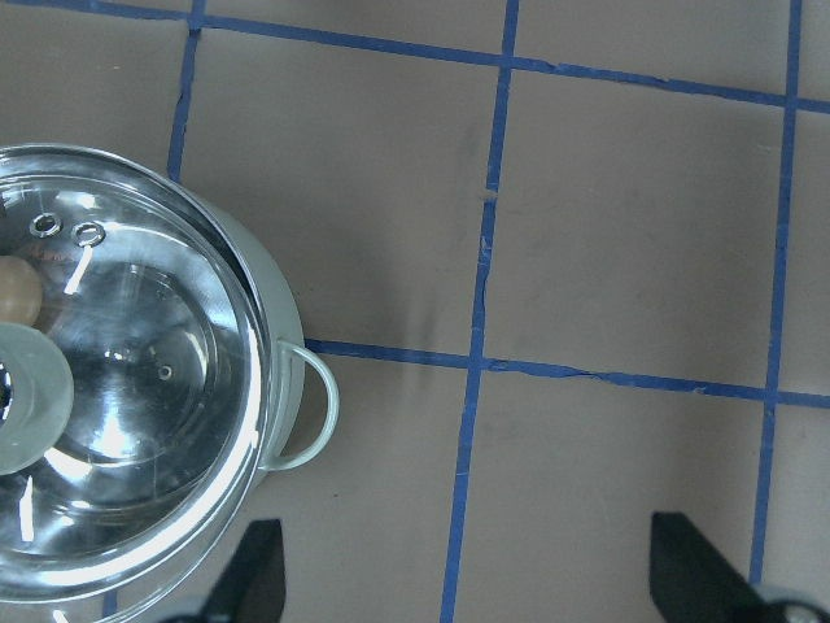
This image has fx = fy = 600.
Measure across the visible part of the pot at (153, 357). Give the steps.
Real size ≈ 22.9 cm
Edges: (169, 181), (169, 591)
Size in pixels = 591 - 181 = 410 px
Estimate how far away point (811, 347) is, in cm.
47.8
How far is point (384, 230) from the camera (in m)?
0.47
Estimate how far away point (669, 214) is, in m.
0.48
